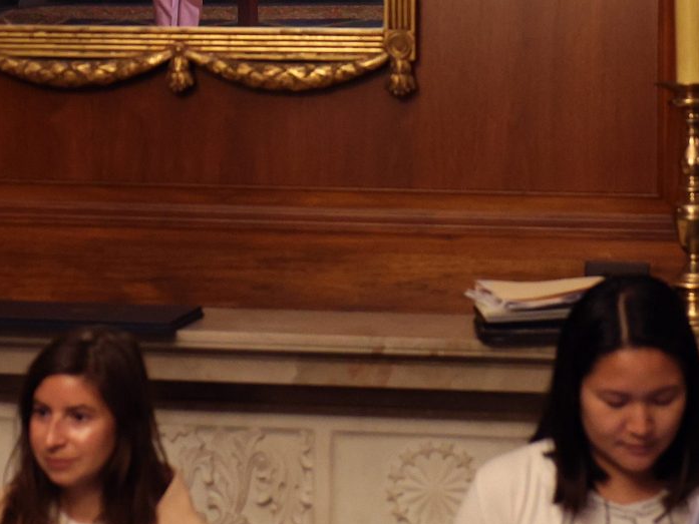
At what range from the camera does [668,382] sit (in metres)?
3.33

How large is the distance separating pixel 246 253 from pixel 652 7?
3.16 ft

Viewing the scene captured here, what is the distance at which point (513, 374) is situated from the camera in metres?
4.26

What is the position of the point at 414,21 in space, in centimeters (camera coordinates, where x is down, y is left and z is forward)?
(-49, -13, 469)

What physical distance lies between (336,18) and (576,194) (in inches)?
24.0

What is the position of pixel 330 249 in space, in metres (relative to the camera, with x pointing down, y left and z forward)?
(-0.02, 0.04, 4.72)

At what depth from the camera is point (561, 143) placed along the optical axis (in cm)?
468

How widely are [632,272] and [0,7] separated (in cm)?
144

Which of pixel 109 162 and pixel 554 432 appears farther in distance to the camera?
pixel 109 162

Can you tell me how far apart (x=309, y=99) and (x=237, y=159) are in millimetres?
195

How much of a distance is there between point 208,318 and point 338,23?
69 cm

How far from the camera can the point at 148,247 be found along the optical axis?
4.76 metres

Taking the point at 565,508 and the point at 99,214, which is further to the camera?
the point at 99,214

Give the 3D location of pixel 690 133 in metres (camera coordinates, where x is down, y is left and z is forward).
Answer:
(-0.24, -0.65, 4.43)

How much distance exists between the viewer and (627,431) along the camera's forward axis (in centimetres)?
333

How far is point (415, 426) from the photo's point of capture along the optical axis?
14.4 feet

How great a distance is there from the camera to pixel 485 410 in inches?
172

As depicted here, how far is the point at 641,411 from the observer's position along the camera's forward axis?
332 cm

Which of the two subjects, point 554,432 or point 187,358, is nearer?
point 554,432

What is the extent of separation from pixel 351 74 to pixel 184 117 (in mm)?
367

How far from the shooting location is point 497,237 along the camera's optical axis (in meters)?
4.66
